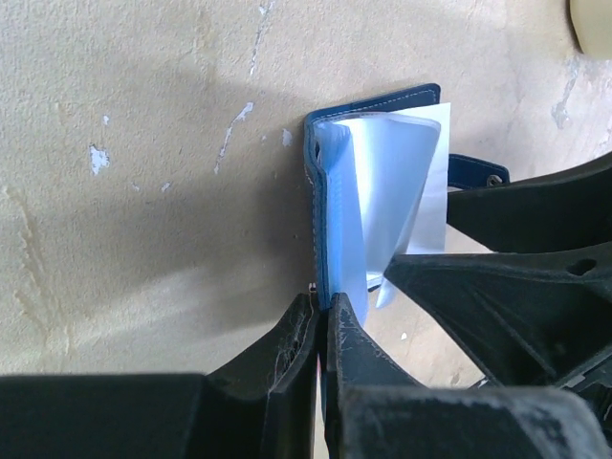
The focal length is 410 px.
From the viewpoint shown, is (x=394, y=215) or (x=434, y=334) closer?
(x=394, y=215)

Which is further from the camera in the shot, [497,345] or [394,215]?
[394,215]

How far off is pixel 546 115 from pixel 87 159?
1.043ft

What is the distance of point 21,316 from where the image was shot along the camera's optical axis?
0.14 meters

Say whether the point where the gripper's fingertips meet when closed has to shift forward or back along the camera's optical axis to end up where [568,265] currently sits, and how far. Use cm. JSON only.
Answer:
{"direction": "back", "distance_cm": 1.8}

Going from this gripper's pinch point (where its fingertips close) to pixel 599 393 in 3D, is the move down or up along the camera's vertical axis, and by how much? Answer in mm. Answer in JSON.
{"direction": "down", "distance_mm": 142}

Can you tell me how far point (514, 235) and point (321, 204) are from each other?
0.469ft

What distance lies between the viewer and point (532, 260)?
0.465 ft

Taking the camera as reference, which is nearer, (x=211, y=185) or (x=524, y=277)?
(x=524, y=277)

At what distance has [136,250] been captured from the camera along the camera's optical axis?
0.15m

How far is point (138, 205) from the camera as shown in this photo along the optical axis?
14.7 centimetres

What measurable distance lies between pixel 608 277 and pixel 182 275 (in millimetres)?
149

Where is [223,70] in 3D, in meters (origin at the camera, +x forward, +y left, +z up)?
(0.151, 0.029, 0.057)

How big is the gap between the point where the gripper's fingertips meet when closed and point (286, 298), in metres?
0.05

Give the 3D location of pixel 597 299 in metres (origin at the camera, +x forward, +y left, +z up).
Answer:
(0.128, -0.098, -0.024)

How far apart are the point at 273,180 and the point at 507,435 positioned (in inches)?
6.09

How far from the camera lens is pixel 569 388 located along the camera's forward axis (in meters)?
0.14

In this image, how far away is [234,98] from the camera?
0.16 metres

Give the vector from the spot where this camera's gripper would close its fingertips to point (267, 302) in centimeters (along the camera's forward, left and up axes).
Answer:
(4.5, 2.5, -0.7)

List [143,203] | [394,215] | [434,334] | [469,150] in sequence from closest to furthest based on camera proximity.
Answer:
1. [143,203]
2. [394,215]
3. [469,150]
4. [434,334]

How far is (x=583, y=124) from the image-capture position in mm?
358

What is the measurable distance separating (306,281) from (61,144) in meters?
0.12

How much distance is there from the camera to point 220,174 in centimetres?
16.1

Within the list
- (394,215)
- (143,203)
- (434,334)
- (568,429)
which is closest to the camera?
(568,429)

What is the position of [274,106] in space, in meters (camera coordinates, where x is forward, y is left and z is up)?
(0.167, 0.012, 0.049)

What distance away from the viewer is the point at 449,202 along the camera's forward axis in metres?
0.22
